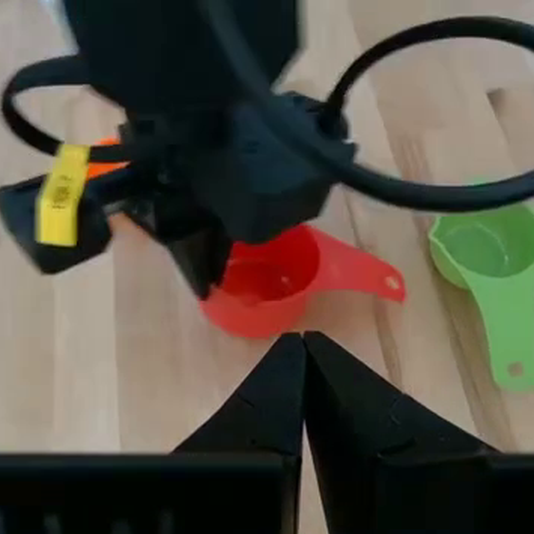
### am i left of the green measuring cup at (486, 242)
Yes

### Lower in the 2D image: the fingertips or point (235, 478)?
Point (235, 478)

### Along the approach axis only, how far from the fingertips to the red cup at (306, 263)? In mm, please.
207 millimetres

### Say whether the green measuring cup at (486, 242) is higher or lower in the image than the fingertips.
Higher

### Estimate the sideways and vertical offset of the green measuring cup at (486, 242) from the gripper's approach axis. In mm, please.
Right 154 millimetres / down 44 millimetres

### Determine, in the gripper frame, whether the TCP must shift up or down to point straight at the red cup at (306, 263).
Down

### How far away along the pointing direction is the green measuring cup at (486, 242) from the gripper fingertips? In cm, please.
24.8 centimetres

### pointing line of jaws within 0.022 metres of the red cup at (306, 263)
No

